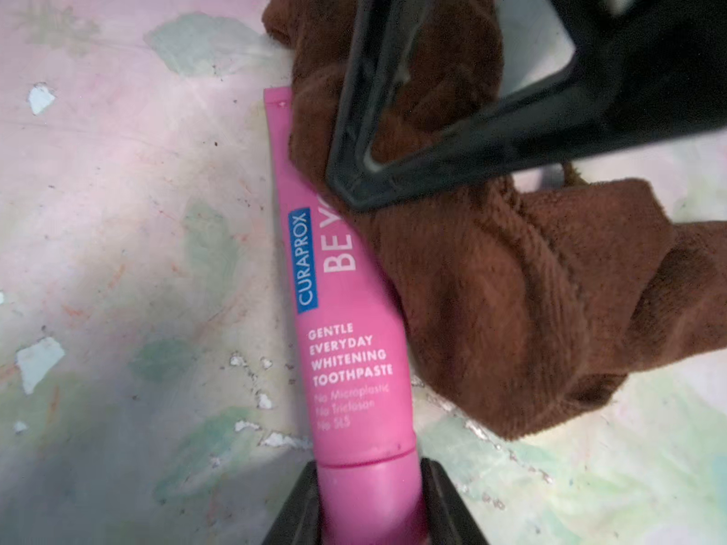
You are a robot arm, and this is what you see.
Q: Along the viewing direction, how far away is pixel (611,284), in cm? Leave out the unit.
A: 8.1
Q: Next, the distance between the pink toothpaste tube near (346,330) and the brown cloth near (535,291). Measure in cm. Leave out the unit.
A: 5.0
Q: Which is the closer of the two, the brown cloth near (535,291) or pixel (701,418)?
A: brown cloth near (535,291)
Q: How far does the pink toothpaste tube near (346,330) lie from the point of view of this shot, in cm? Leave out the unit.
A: 8.3
